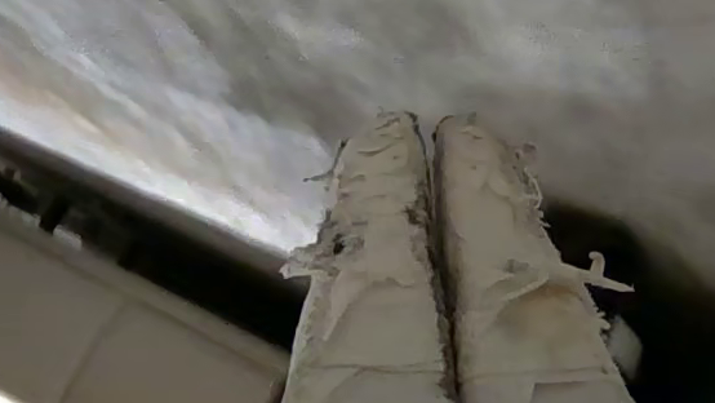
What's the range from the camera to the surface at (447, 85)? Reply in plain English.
Maybe 42 centimetres.
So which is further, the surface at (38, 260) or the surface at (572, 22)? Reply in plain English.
I think the surface at (38, 260).
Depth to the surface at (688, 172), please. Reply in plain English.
It's about 38 centimetres away.
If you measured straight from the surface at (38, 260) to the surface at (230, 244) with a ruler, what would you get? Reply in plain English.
I'd say 29 centimetres.
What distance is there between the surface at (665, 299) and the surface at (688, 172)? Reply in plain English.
Around 18 centimetres.
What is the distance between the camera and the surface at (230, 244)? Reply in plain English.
About 132 centimetres from the camera.
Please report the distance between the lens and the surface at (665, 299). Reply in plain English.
Its depth is about 54 centimetres.
